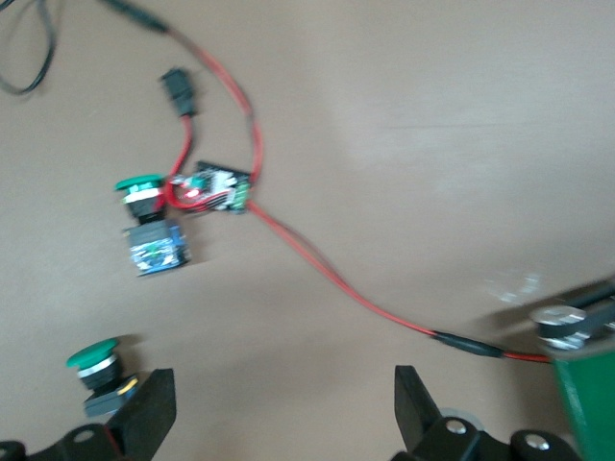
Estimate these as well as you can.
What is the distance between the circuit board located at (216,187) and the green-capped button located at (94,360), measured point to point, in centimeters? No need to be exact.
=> 17
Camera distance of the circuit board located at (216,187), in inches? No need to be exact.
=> 12
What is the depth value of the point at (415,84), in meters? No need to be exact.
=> 0.30
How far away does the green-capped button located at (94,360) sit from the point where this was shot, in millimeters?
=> 305
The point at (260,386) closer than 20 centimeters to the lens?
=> nope
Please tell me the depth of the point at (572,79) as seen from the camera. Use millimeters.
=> 295
